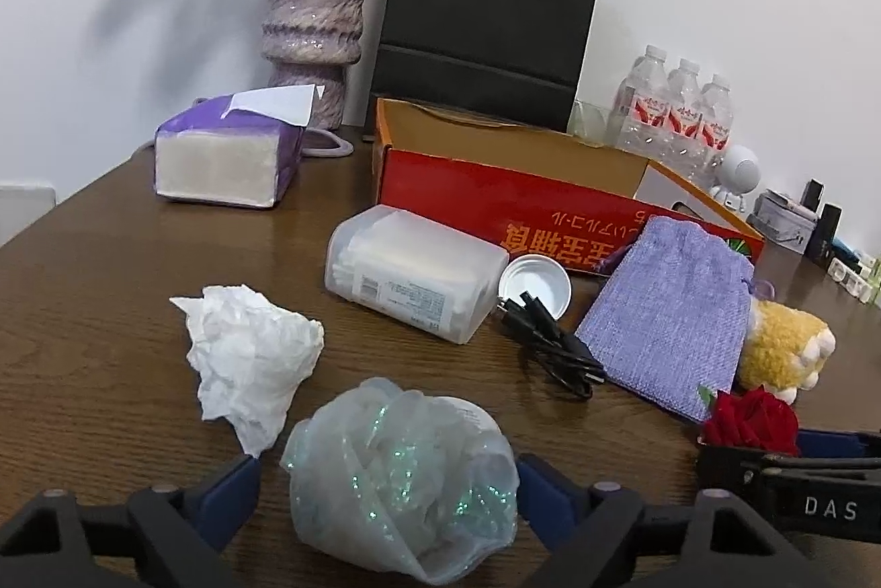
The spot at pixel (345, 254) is 3.3 cm above the table.
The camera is 14.9 cm above the table.
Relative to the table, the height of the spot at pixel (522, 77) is 11.9 cm.
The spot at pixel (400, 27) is 15.4 cm above the table.
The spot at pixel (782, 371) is 3.3 cm above the table.
